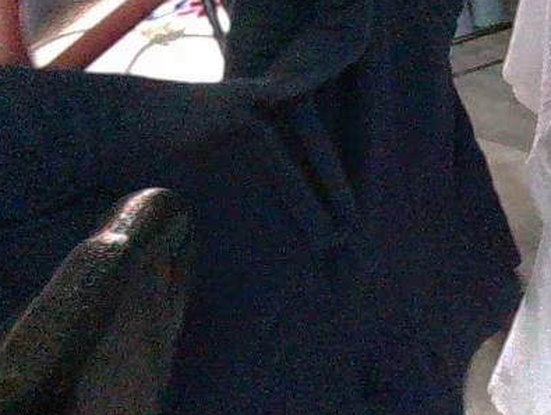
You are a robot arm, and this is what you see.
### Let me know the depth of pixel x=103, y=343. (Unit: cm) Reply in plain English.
The scene depth at pixel x=103, y=343 is 6.8 cm.

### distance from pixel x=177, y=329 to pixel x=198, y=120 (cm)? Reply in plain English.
The real-world distance between pixel x=177, y=329 and pixel x=198, y=120 is approximately 7.1 cm.

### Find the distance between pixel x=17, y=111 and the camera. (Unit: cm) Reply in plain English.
The scene depth at pixel x=17, y=111 is 11.5 cm.

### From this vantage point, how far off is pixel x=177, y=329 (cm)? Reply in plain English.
Measured from the camera, pixel x=177, y=329 is 9.9 cm away.

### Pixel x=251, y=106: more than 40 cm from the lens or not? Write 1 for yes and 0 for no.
0

